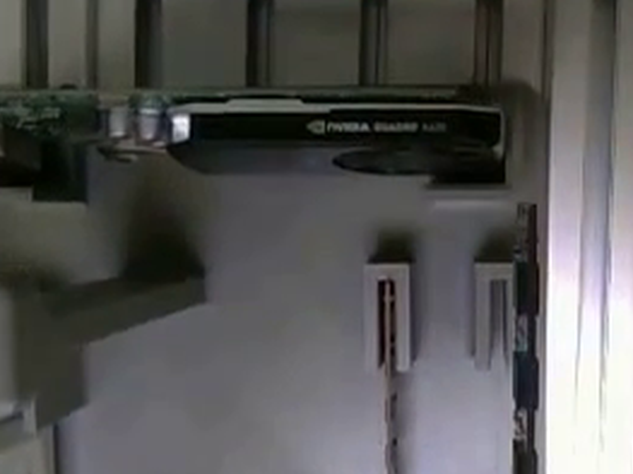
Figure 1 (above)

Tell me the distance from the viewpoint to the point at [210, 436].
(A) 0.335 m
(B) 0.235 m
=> A
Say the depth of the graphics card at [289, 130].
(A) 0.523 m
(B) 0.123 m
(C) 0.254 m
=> C
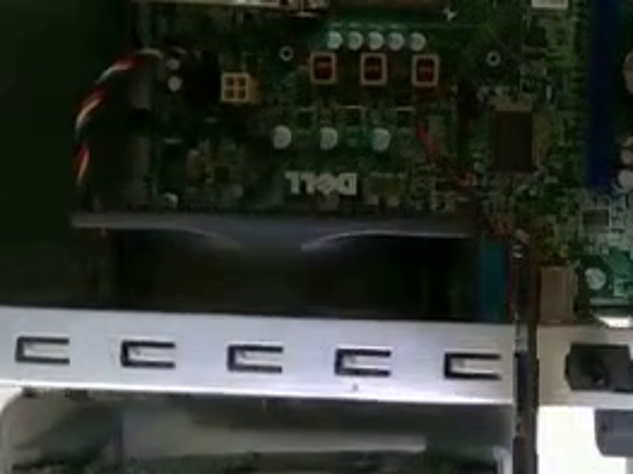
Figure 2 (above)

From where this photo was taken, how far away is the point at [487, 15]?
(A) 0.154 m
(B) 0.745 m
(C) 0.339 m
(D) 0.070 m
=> C
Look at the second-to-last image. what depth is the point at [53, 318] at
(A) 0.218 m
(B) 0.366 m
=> A
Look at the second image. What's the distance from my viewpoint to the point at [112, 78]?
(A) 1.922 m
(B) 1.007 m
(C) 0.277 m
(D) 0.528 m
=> C
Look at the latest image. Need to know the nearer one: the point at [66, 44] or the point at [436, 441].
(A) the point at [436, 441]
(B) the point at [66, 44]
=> B
